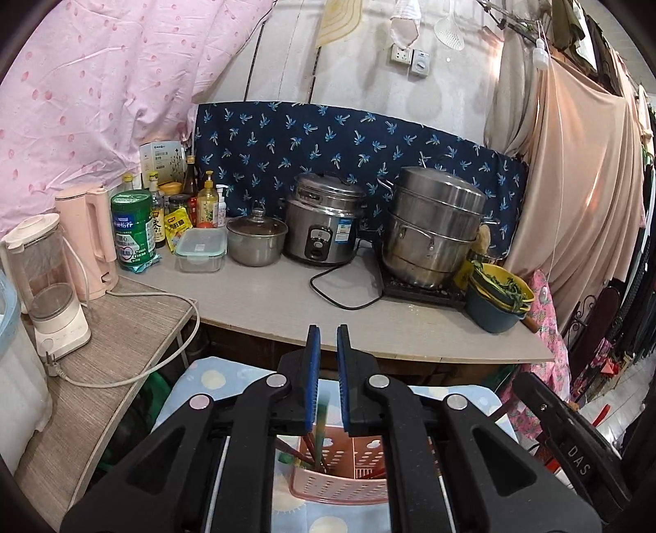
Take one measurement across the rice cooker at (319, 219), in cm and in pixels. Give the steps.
Real size ≈ 22.5 cm
Edge pixels: (286, 214), (358, 225)
Apparent size = √((358 − 286)² + (225 − 214)²) = 73 px
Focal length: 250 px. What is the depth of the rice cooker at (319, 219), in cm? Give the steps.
Depth = focal length × real size ÷ apparent size = 250 × 22.5 ÷ 73 = 77.1 cm
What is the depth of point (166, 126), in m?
0.691
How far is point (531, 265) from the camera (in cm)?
85.7
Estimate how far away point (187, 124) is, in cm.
80.8
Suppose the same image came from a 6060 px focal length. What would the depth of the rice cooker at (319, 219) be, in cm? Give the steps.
Depth = focal length × real size ÷ apparent size = 6060 × 22.5 ÷ 73 = 1867.8 cm
